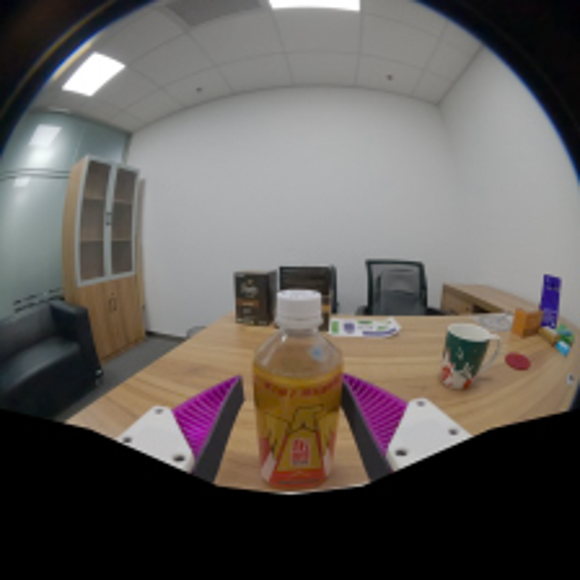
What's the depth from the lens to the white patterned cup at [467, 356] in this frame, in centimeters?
25.7
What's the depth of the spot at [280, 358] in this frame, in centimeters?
12.0
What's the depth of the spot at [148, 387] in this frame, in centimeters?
29.2
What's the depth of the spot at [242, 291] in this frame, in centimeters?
62.6
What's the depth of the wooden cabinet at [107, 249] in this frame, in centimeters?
149.4
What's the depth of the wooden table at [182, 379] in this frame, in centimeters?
33.6
